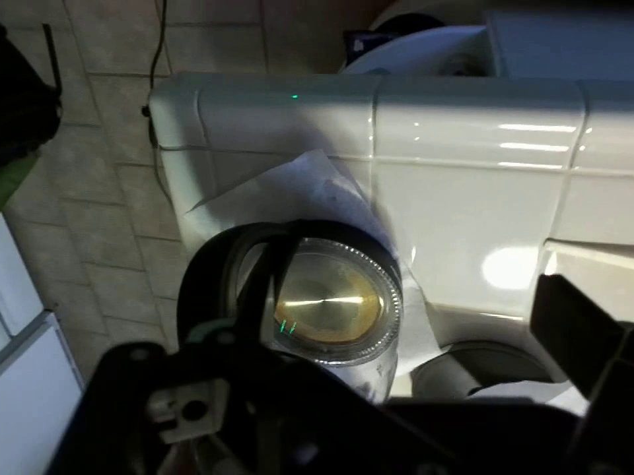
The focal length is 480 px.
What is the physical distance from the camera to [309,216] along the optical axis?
1.509ft

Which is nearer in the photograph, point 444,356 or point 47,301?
point 444,356

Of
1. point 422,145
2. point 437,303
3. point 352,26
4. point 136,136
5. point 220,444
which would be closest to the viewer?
point 220,444

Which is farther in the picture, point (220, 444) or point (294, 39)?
point (294, 39)

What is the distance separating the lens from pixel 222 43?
4.422 feet

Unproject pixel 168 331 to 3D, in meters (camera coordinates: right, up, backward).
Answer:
(-0.664, -0.420, -2.152)

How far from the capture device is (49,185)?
1.834 m

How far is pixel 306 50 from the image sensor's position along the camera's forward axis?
1301 millimetres

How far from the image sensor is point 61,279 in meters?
2.129

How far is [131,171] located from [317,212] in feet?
4.679

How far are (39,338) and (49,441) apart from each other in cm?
51.5

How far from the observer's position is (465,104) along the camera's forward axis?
14.50 inches

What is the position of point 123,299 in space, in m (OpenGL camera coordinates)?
(-0.846, -0.273, -2.111)

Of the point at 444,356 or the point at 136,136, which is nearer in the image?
the point at 444,356

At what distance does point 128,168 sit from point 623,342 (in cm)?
176.7

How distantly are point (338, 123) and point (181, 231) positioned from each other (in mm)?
211

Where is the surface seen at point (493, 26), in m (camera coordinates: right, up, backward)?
(0.205, 0.247, -0.570)

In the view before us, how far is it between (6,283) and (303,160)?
205.4cm

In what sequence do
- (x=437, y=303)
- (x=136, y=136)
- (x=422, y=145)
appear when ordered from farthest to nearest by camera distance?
(x=136, y=136), (x=437, y=303), (x=422, y=145)

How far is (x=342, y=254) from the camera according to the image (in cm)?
43.6

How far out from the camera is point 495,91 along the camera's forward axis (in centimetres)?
37.3

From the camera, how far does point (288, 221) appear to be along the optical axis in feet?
1.534

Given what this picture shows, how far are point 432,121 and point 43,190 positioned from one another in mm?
1867
